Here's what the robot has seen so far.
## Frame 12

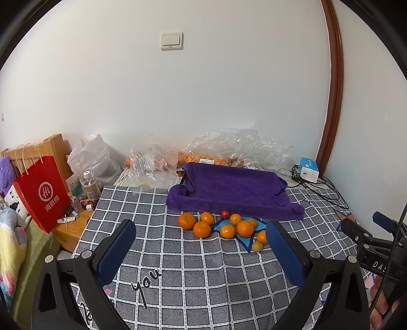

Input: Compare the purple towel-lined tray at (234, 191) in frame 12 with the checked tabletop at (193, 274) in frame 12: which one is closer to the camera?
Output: checked tabletop
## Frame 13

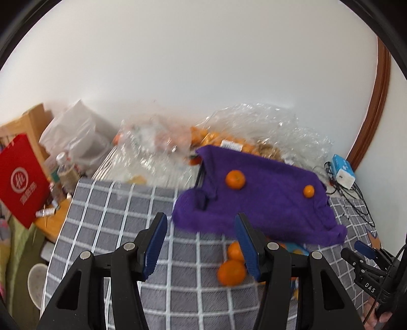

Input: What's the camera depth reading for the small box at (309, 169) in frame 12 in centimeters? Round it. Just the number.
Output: 56
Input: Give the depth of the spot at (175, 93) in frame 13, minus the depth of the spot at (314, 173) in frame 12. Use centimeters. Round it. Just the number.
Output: -13
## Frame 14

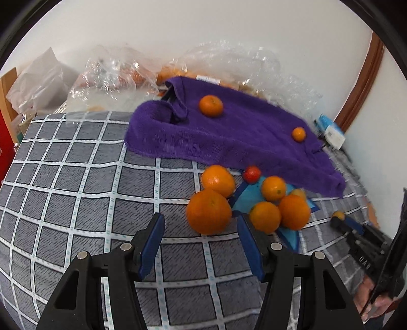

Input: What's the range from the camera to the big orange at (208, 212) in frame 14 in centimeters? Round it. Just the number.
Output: 12
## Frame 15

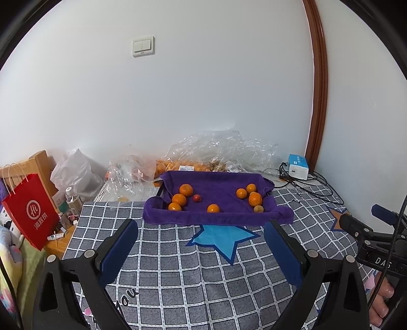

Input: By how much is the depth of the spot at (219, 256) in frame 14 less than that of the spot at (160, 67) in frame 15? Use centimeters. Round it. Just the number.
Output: 35
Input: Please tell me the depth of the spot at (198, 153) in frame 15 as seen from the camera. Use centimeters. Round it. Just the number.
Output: 60
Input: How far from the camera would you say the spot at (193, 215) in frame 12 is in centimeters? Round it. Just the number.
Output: 39
